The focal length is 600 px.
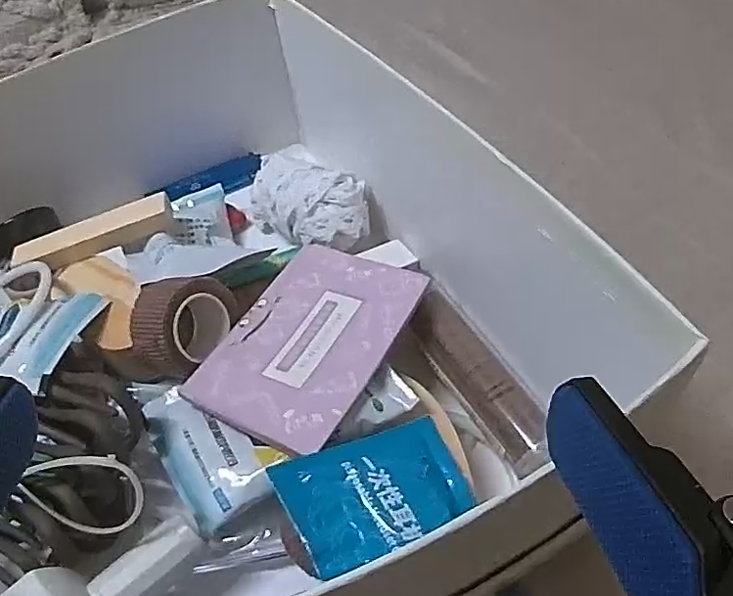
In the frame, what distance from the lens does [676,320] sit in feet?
0.446

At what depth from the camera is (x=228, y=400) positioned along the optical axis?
0.222m

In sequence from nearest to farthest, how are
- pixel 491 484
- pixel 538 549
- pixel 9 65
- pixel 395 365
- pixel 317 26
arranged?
pixel 538 549
pixel 491 484
pixel 395 365
pixel 317 26
pixel 9 65

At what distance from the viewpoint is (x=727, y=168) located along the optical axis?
0.347 m

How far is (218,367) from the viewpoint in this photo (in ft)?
0.768

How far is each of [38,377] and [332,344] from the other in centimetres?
12.0

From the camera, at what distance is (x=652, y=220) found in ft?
1.067

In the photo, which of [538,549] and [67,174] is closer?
[538,549]

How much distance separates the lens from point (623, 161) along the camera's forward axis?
0.362 metres

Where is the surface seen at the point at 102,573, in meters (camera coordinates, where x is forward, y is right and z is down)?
(0.185, -0.089, 0.101)

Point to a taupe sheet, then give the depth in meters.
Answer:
(633, 84), 0.421 meters

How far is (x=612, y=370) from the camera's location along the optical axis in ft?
0.566

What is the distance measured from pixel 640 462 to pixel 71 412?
197 mm

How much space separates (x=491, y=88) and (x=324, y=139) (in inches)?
6.63

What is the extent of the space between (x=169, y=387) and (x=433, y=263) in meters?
0.127

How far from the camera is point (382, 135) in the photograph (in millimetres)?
263

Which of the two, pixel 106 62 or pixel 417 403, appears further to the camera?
pixel 106 62

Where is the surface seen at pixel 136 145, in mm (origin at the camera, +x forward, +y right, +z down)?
(338, -139, -91)
